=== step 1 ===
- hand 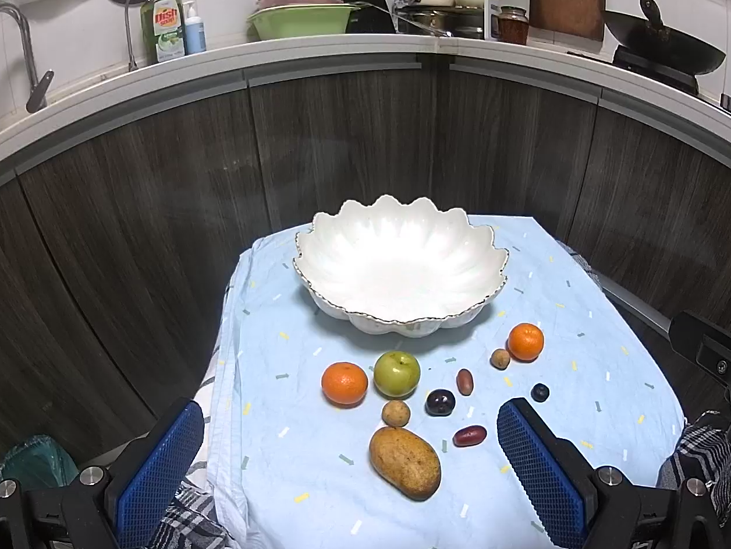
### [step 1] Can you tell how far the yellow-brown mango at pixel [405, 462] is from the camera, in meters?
0.275 meters

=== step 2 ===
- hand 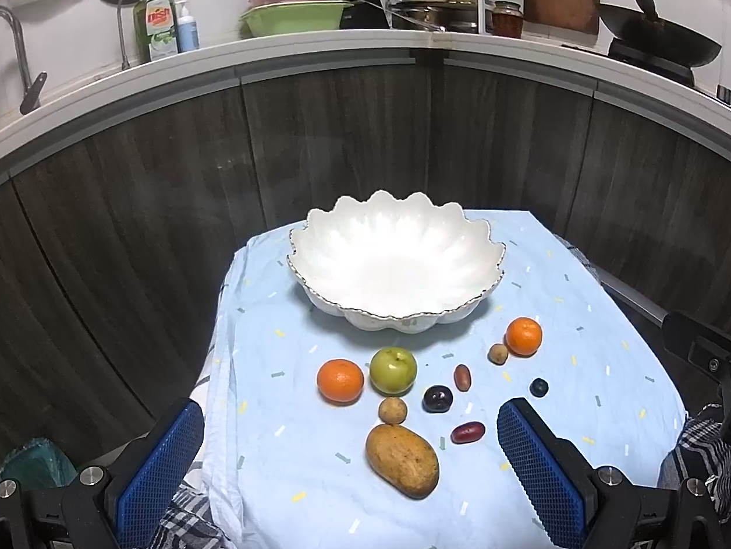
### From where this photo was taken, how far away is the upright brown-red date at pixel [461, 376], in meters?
0.356 meters

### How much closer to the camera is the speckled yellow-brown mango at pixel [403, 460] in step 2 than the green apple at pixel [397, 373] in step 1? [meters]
0.071 meters

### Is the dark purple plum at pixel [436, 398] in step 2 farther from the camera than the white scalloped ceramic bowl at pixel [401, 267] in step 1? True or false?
false

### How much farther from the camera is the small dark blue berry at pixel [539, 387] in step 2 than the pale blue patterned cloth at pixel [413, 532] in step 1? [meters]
0.086 meters

